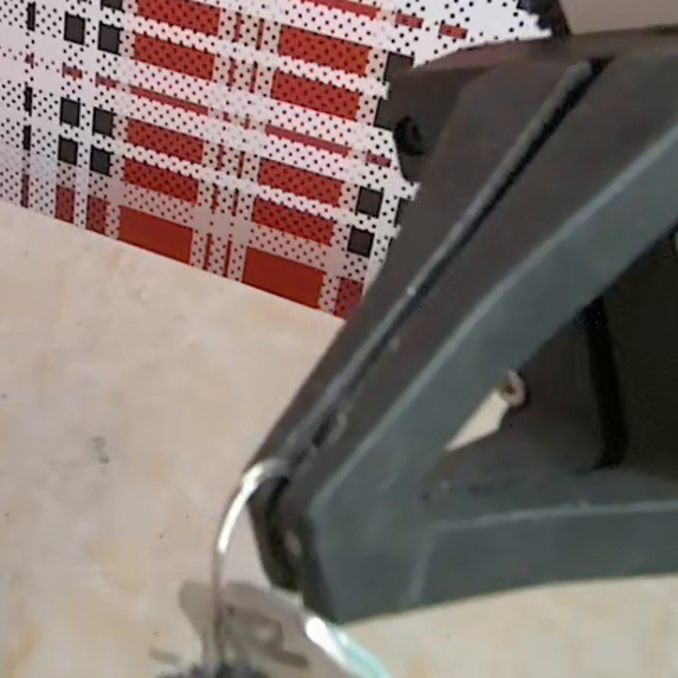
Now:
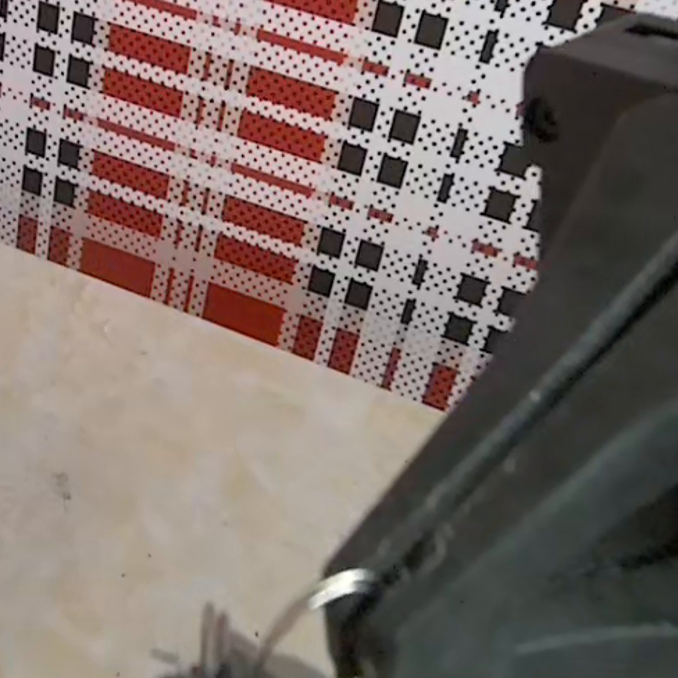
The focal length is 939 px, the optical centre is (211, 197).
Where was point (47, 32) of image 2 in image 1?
[77, 0]
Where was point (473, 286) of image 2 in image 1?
hidden
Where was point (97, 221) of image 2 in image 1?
[134, 189]
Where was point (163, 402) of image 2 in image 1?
[200, 365]
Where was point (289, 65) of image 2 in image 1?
[321, 22]
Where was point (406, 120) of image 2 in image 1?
hidden
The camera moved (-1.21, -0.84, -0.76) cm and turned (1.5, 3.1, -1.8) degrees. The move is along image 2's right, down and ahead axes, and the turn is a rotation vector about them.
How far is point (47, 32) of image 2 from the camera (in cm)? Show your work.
Match in image 1: (77, 0)
Lens distortion: small, but non-square pixels can throw off triangulation
Estimated depth ~ 74.0 cm
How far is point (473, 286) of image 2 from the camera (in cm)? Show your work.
Match in image 1: hidden, so can't triangulate
Estimated depth ~ 69.8 cm
